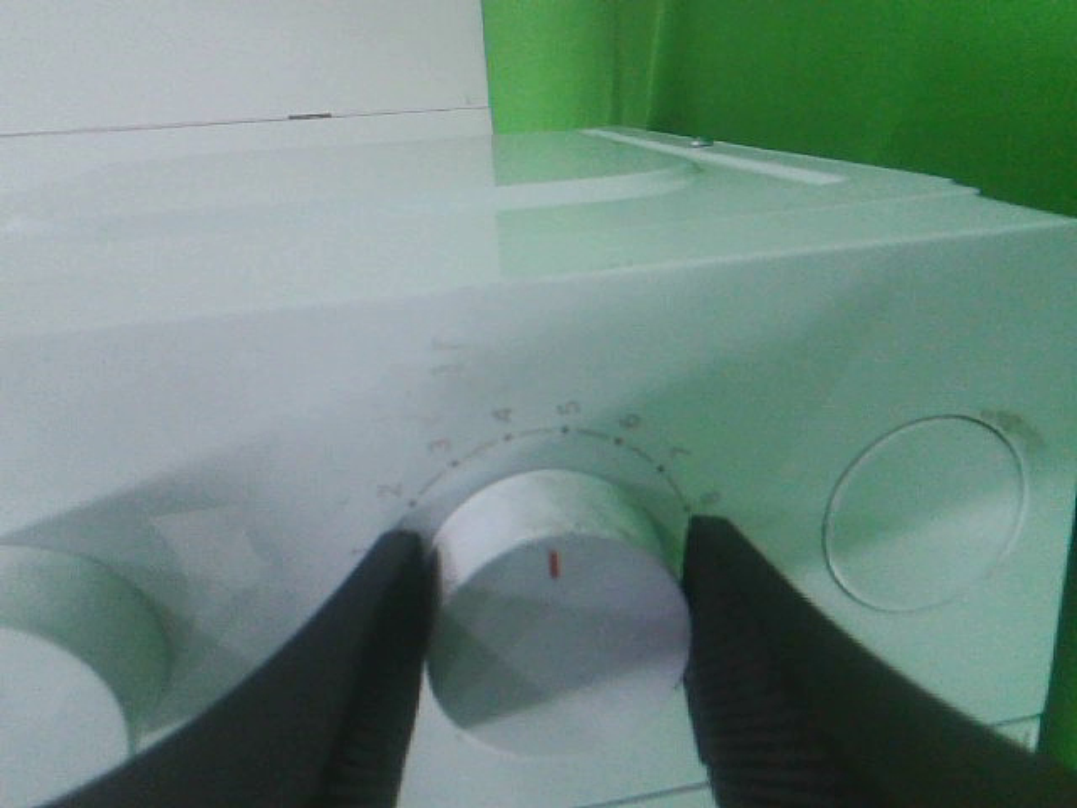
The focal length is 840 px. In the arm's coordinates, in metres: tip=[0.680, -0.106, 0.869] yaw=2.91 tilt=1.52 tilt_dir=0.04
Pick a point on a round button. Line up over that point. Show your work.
Round button: pixel (923, 515)
Going straight down, the gripper lands at: (540, 591)
Error right in the image ≈ -0.009 m, ignoring height (the point only appears right of the landing spot because of the viewpoint)
Error up in the image ≈ 0.004 m
Image right, in the arm's axes = (cos(yaw), sin(yaw)) = (cos(2.91), sin(2.91)) = (-0.973, 0.230)
Image up, in the arm's axes = (-sin(yaw), cos(yaw)) = (-0.230, -0.973)
Move = error right × image right + error up × image up = -0.009 × (-0.973, 0.230) + 0.004 × (-0.230, -0.973) = (0.008, -0.006) m
Target = tip + move = (0.680, -0.106) + (0.008, -0.006) = (0.688, -0.112) m
Length of the move = √(0.008² + (-0.006)²) = 0.010 m
Already lined up (within 0.02 m)? 0.010 < 0.02, so yes
